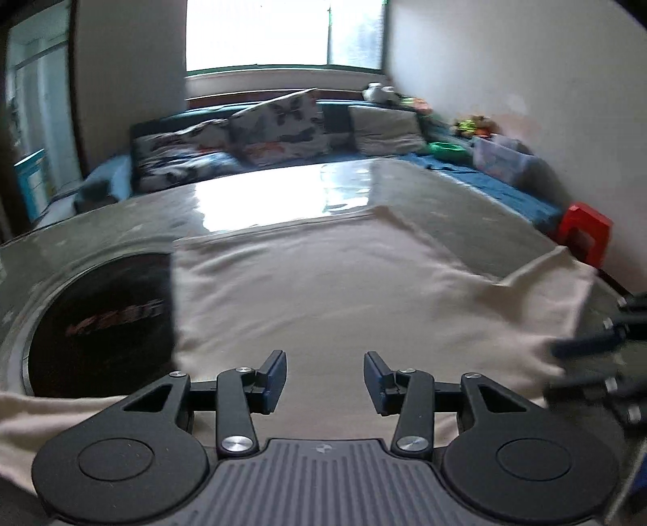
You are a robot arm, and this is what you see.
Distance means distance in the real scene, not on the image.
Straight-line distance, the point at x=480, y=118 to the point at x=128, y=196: 241 cm.
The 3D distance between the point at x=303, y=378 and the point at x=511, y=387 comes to 15 cm.
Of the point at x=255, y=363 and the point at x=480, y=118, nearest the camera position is the point at x=255, y=363.
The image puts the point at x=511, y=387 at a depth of 18 cm.
